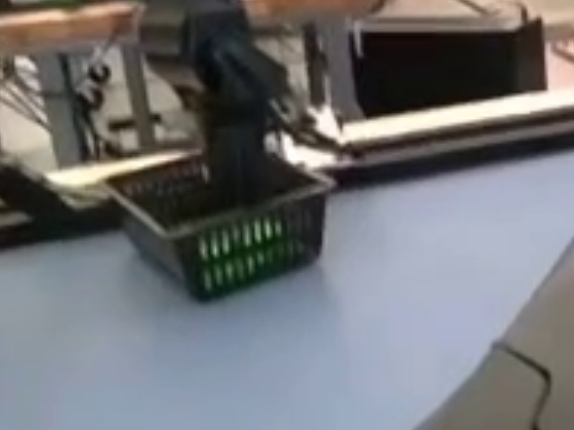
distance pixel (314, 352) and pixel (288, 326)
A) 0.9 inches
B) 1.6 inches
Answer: B)
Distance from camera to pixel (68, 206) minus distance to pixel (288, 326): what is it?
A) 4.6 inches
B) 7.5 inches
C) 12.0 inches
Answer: B)
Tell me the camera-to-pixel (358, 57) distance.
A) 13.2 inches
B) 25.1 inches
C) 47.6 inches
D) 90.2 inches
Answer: D)
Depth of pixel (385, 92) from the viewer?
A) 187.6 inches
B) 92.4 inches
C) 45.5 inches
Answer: B)
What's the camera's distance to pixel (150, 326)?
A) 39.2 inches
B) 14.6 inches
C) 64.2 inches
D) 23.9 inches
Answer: D)
